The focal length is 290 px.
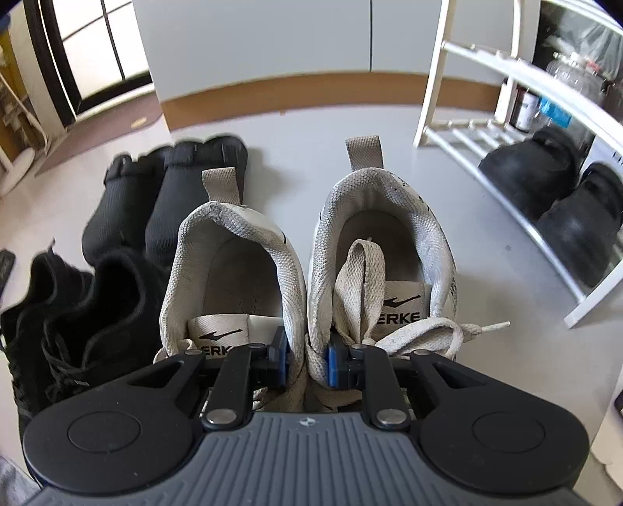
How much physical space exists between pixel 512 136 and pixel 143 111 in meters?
1.108

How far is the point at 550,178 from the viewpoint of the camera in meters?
0.255

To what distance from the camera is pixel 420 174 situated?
1.433 ft

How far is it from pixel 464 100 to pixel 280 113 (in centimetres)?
48.4

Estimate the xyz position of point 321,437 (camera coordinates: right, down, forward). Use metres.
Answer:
(0.003, 0.036, 0.052)

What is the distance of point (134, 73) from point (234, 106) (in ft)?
2.404

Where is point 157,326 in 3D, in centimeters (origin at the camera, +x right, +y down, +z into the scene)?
(-13.0, 5.4, 22.1)

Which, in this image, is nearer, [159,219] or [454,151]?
[159,219]

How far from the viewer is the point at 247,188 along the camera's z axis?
1.430 feet

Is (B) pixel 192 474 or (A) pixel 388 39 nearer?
(B) pixel 192 474

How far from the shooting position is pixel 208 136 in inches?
22.31

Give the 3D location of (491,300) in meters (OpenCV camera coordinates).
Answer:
(0.215, 0.043, 0.289)

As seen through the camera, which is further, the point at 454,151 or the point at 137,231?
the point at 454,151

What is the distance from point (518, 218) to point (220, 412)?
16.63 inches

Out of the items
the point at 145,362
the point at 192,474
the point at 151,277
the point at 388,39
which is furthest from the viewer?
the point at 388,39

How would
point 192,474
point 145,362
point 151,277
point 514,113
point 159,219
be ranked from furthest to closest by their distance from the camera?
point 514,113
point 159,219
point 151,277
point 145,362
point 192,474

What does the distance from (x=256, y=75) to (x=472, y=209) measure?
0.509 metres

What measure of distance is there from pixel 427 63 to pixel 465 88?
137mm

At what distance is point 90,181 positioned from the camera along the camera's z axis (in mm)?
530

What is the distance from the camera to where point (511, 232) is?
1.151ft

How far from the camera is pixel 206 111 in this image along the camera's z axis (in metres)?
0.585

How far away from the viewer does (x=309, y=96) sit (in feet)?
1.928

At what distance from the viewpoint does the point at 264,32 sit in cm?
44.6
